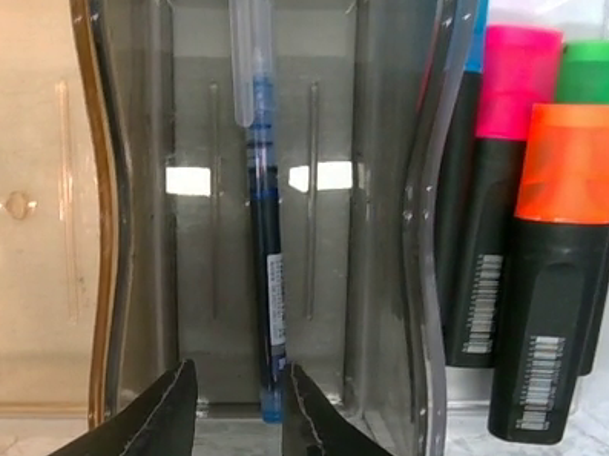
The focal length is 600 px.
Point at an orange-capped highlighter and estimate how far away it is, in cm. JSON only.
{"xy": [577, 140], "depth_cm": 16.5}
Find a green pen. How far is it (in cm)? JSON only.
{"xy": [602, 69], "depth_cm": 17.5}
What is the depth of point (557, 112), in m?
0.17
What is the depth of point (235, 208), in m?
0.20
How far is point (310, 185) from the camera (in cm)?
19.7
